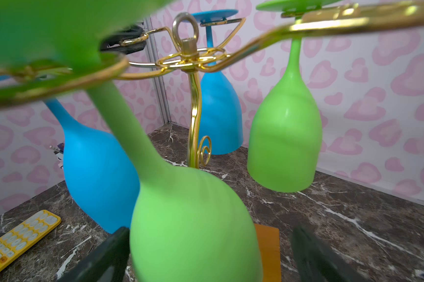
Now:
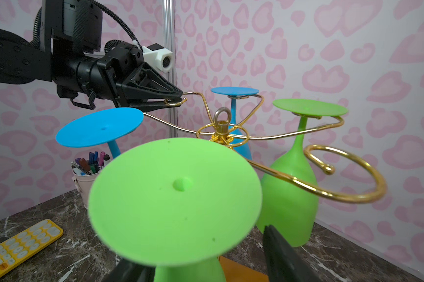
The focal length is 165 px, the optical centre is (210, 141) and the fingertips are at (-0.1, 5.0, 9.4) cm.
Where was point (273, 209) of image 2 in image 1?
[270, 151]
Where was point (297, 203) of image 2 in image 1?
[297, 139]
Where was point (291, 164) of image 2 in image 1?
[287, 88]
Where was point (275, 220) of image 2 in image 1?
[273, 164]
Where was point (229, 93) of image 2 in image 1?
[203, 19]
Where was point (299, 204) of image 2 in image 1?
[299, 140]
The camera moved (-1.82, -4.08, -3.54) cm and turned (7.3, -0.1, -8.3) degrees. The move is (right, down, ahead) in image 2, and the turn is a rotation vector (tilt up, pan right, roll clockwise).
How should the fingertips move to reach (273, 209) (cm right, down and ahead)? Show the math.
Match in image 1: (270, 151)
Lens distortion: small, but non-square pixels can throw off triangulation
Depth ≈ 22.2 cm
Right of the camera ≈ 8.5 cm
Down from the camera ≈ 8.6 cm
Offset = (right, down, depth) - fingertips = (8.5, 8.6, 22.2) - (-0.1, 5.0, 9.4) = (8.6, 3.6, 12.8) cm
Would closing now pinch that exact spot? no
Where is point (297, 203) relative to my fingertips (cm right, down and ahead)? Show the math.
Match in image 1: (297, 139)
Lens distortion: small, but non-square pixels can throw off triangulation
Depth ≈ 20.7 cm
Right of the camera ≈ 11.0 cm
Down from the camera ≈ 7.3 cm
Offset = (right, down, depth) - fingertips = (11.0, 7.3, 20.7) - (-0.1, 5.0, 9.4) = (11.1, 2.3, 11.3) cm
Would closing now pinch that exact spot? no
